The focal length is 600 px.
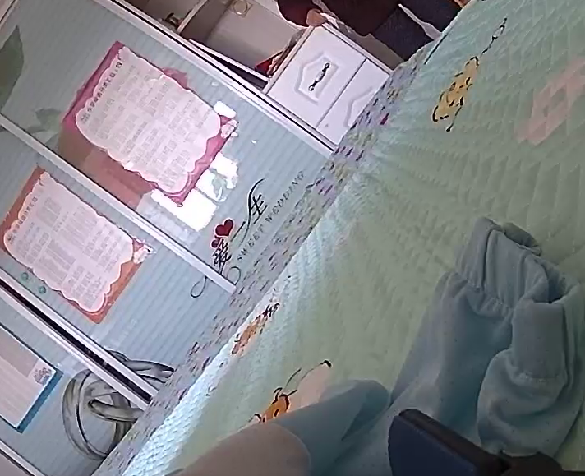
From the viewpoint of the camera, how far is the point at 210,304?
102.83 inches

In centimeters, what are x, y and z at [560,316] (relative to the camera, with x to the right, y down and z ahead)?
(6.5, 1.8, 13.6)

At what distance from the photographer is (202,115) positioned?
2.488 meters

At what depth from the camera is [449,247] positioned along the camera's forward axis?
0.304 meters

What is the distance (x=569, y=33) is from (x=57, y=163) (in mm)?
2511

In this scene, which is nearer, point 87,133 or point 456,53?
point 456,53

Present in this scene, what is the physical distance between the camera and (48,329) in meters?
2.597

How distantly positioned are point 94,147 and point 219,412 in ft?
7.070

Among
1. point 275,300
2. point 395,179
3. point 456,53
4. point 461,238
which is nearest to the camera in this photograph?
point 461,238

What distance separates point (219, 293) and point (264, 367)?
6.880 ft

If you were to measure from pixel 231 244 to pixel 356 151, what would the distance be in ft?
4.842

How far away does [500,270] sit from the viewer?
16.1cm

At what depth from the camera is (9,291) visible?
8.489ft

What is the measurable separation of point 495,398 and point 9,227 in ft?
9.048

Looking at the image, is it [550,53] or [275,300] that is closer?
[550,53]

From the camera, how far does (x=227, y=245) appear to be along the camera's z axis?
2.569 meters

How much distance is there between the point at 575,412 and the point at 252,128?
2.418 meters

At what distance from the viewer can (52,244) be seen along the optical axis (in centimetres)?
257.7

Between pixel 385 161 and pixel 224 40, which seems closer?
pixel 385 161

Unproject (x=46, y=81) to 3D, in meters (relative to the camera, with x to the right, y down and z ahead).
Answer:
(-1.045, -0.692, 2.462)

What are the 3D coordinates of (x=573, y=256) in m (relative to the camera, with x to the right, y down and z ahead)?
(0.092, 0.005, 0.187)

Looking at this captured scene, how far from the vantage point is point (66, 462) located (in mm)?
2678

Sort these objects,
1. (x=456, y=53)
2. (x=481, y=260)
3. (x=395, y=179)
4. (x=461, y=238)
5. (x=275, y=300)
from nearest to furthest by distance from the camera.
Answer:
(x=481, y=260) → (x=461, y=238) → (x=395, y=179) → (x=456, y=53) → (x=275, y=300)
